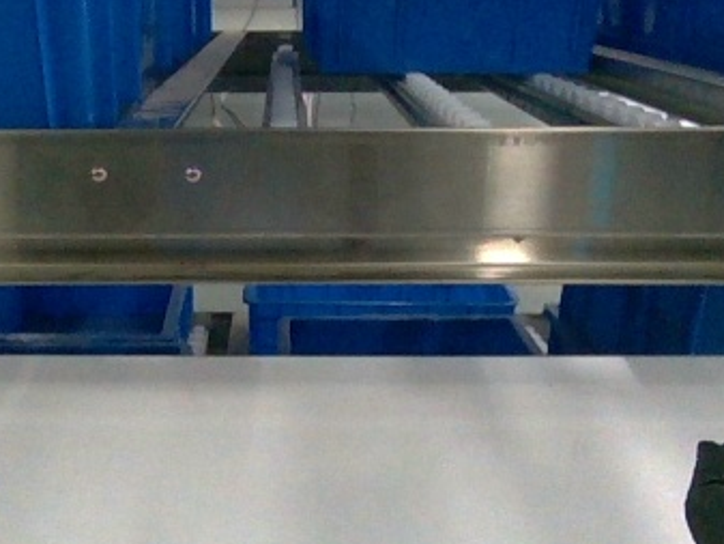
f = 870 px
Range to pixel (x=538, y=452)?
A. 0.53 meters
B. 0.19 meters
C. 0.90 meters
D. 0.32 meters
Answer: A.
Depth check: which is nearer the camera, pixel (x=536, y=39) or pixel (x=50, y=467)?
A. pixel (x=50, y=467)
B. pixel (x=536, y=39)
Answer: A.
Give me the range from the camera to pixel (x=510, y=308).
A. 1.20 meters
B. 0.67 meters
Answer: A.
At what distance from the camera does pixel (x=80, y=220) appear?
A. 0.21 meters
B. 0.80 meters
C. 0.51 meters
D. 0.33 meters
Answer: C.
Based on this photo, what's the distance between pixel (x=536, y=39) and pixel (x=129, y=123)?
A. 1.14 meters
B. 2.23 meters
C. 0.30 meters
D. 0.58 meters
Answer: D.
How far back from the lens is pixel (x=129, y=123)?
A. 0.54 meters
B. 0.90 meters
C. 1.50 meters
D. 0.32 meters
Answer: A.
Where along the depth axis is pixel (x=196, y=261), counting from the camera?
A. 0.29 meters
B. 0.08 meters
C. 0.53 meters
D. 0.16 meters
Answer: C.
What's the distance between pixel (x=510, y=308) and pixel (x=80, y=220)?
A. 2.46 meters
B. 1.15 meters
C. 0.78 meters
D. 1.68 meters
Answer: C.
